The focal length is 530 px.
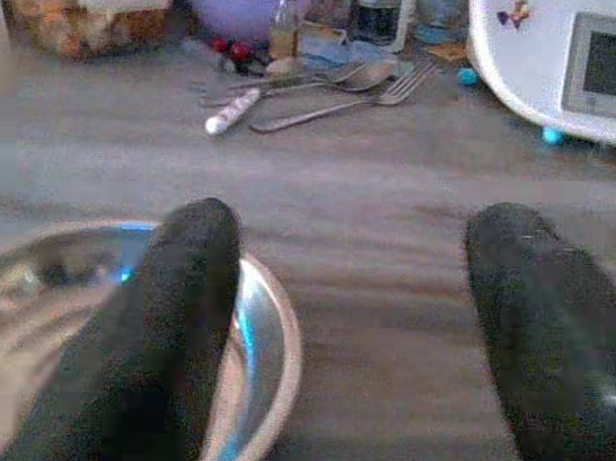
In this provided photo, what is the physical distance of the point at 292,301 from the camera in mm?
233

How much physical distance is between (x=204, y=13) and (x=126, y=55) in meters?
0.086

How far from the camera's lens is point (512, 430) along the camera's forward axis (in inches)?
3.15

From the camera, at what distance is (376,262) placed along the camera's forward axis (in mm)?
263

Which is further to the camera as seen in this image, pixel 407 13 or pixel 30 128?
pixel 407 13

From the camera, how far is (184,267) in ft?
0.246

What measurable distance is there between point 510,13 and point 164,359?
1.385ft

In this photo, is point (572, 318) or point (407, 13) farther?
point (407, 13)

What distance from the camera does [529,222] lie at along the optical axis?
0.089 meters

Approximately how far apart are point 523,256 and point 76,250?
192 millimetres

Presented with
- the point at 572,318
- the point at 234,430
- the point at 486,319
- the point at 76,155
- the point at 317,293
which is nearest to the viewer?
the point at 572,318

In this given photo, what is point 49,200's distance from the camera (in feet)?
0.900

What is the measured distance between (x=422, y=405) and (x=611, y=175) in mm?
274

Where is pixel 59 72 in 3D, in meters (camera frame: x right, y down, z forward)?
(-0.199, -0.126, 0.414)

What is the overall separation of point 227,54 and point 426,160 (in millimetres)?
218

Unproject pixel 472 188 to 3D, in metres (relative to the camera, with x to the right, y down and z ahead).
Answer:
(0.105, -0.027, 0.337)

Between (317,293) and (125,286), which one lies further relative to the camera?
(317,293)

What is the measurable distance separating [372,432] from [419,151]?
9.09 inches

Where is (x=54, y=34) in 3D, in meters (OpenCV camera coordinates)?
(-0.213, -0.164, 0.432)

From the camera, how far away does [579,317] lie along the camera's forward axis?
0.213ft

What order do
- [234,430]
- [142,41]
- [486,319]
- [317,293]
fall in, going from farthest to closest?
[142,41] > [317,293] > [234,430] > [486,319]

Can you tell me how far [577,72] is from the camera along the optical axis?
39.0 centimetres

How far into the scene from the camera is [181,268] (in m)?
0.074
